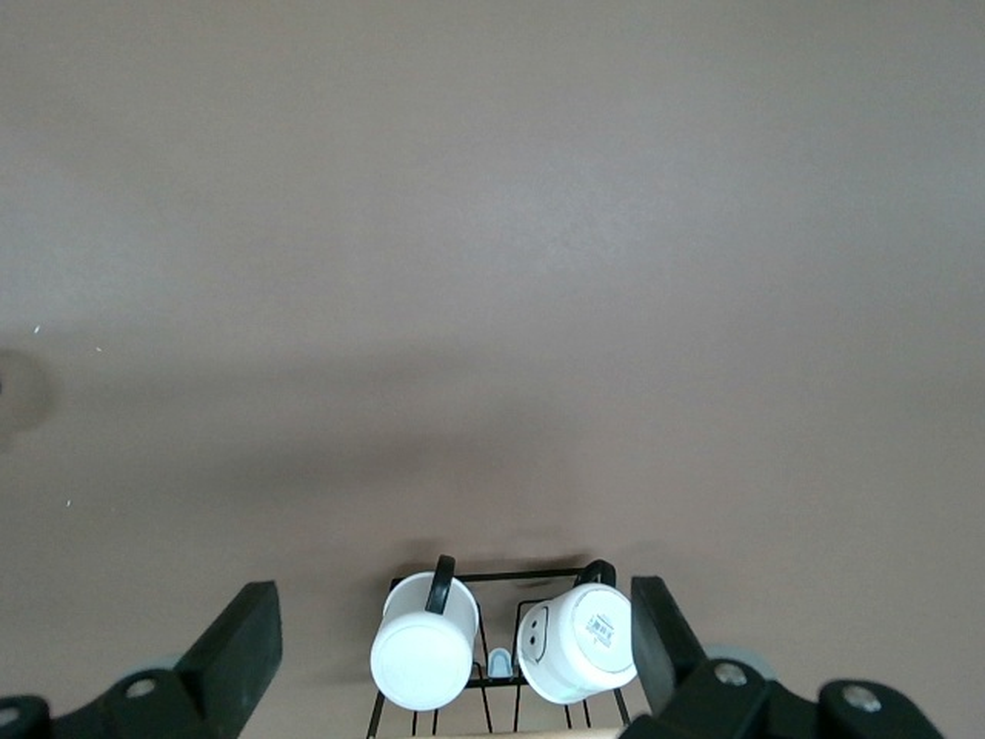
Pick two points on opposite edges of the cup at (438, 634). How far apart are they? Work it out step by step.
Actual span: about 7.9 cm
Edge pixels: (381, 626), (472, 639)
Apparent span = sqrt((472 - 381)^2 + (639 - 626)^2) = 92 px
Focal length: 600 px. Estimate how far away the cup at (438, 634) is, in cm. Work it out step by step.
Depth = focal length * actual span / apparent span = 600 * 7.9 / 92 = 51.5 cm
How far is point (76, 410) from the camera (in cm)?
60.7
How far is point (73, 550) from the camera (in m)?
0.630
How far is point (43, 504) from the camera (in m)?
0.621
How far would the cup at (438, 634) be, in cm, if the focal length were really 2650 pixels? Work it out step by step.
Depth = focal length * actual span / apparent span = 2650 * 7.9 / 92 = 227.6 cm
